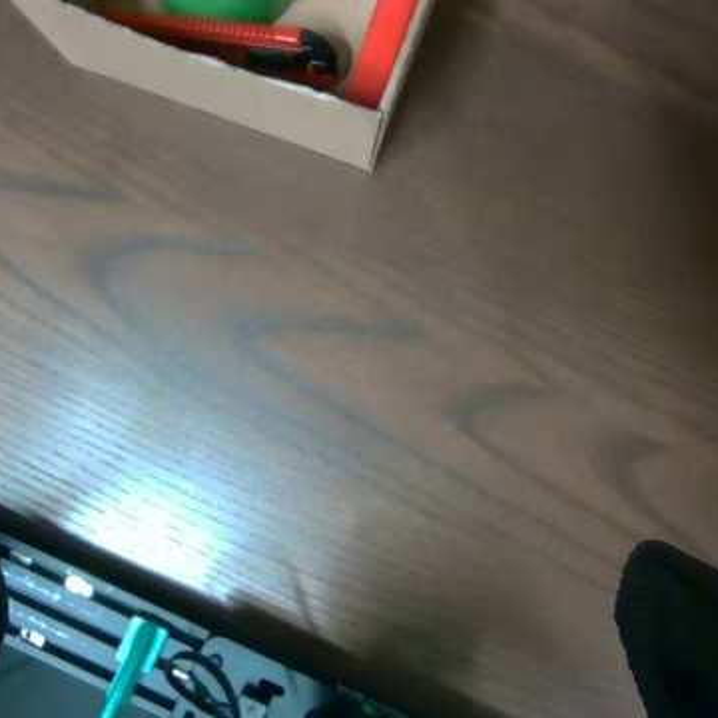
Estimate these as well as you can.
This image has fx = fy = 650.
Tool tip moves 20 centimeters along its heading. Still short of the box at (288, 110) afterwards? Answer yes or no.

yes

teleop check: sideways distance from claw to the box in centimeters? Answer in a sentence.

It's 1.1 centimeters left.

need the TCP aimed at the box, camera frame up or down? Tell me briefly.

Up, toward the box.

